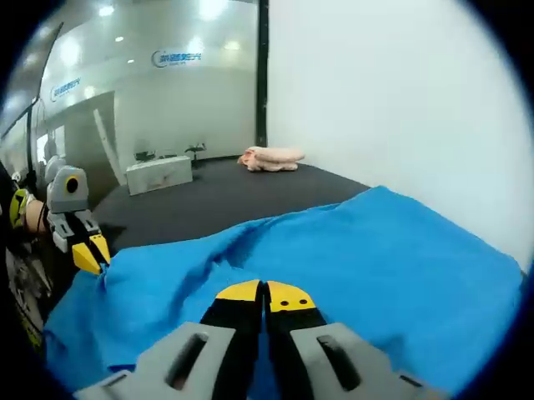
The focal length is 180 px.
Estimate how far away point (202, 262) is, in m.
0.16
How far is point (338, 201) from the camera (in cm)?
34.3
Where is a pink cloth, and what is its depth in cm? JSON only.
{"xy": [259, 158], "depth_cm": 53.0}
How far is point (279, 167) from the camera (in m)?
0.55
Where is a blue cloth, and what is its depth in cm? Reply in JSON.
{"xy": [388, 268], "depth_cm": 15.0}
